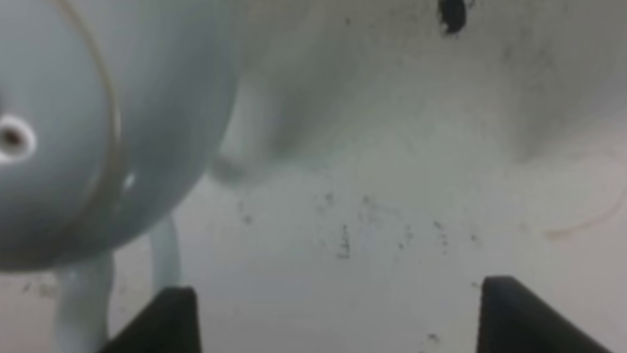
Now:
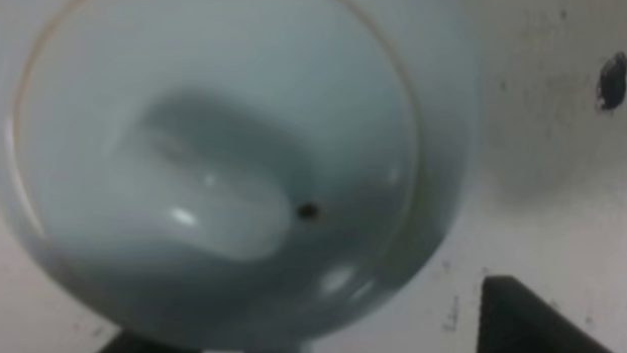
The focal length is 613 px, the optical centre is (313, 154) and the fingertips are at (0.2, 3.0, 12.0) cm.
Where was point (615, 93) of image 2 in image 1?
[456, 16]
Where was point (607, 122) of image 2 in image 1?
[454, 43]
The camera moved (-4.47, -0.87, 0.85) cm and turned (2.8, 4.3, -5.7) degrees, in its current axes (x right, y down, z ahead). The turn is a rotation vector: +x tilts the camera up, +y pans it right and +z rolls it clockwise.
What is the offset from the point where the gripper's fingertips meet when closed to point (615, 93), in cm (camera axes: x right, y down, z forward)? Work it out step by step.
Match in image 1: (456, 16)
Lens distortion: small
Corrected for the turn = (456, 16) rotated by (-2.8, -4.3, 5.7) degrees = (418, 61)
Parallax in x = 418 - 615 = -197 px
Pixels from centre = 418 - 313 = 105 px
Depth = (focal length * move right - pixels from centre * move ahead) / parallax = (613 * (-4.47) - 105 * 0.85) / (-197) = (-2740.11 - 89.25) / (-197) = -2829.36 / (-197) = 14.4 cm
Right of the camera = (x - centre x) * depth / focal length = (615 - 313) * 14.4 / 613 = 7.1 cm
Down from the camera = (y - centre y) * depth / focal length = (93 - 154) * 14.4 / 613 = -1.4 cm
From the fingertips = (right, down, depth) - fingertips = (7.1, -1.4, 14.4) - (0.2, 3.0, 12.0) = (6.9, -4.4, 2.4) cm
Between the fingers? no
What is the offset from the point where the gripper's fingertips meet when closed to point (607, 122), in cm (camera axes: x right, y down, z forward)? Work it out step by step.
Match in image 1: (454, 43)
Lens distortion: small
Corrected for the turn = (454, 43) rotated by (-2.8, -4.3, 5.7) degrees = (414, 87)
Parallax in x = 414 - 607 = -193 px
Pixels from centre = 414 - 313 = 101 px
Depth = (focal length * move right - pixels from centre * move ahead) / parallax = (613 * (-4.47) - 101 * 0.85) / (-193) = (-2740.11 - 85.85) / (-193) = -2825.96 / (-193) = 14.6 cm
Right of the camera ~ 6.9 cm
Down from the camera ~ -0.7 cm
From the fingertips = (right, down, depth) - fingertips = (6.9, -0.7, 14.6) - (0.2, 3.0, 12.0) = (6.7, -3.7, 2.6) cm
Between the fingers? no
